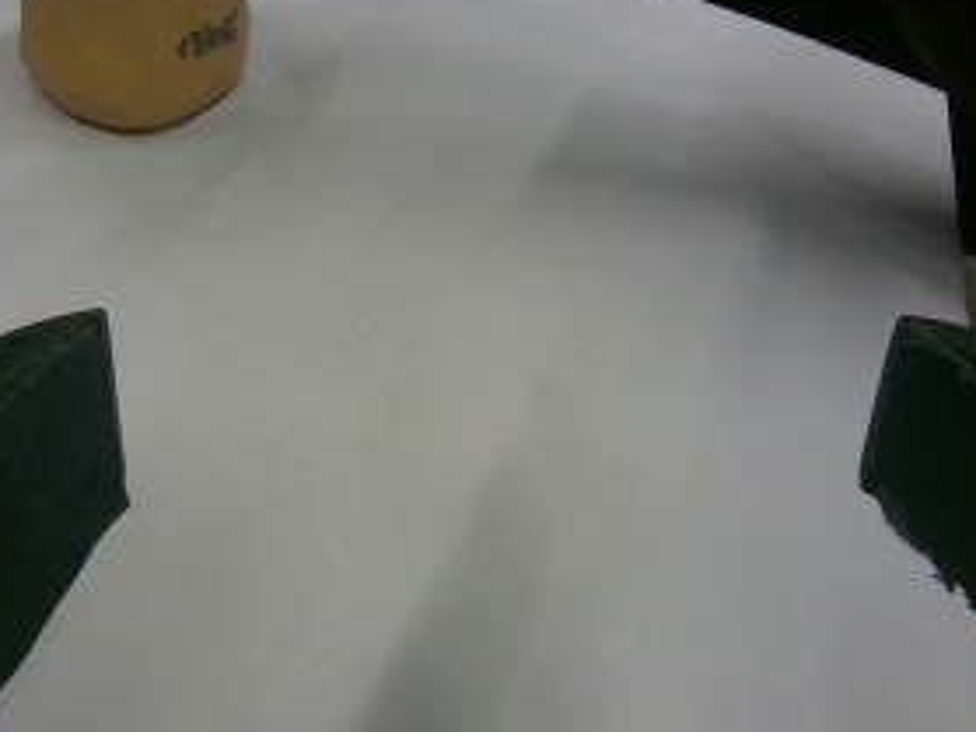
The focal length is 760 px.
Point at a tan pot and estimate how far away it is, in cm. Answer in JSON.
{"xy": [134, 22], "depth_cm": 24.8}
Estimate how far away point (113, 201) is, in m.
0.251
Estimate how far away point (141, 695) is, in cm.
15.1
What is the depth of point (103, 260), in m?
0.232
